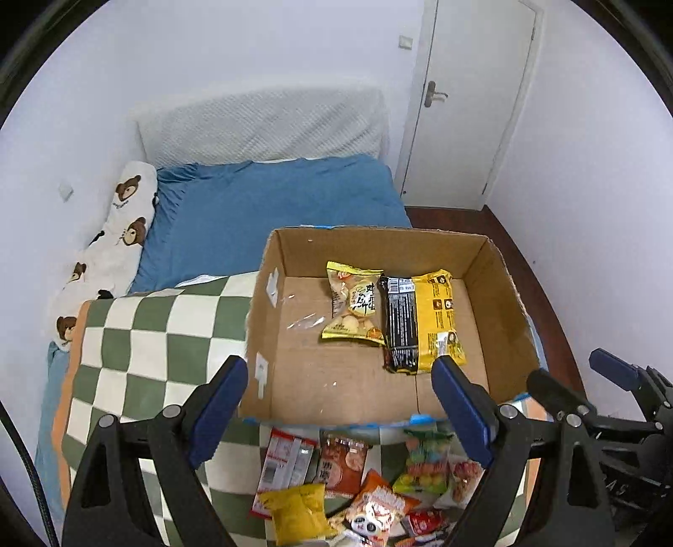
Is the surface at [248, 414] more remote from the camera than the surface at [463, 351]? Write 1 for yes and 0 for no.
0
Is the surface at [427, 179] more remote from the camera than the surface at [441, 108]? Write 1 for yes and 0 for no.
1
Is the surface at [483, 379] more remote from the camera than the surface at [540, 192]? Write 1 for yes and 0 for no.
0
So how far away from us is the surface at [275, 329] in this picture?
From the lens, the surface at [275, 329] is about 330 mm away.
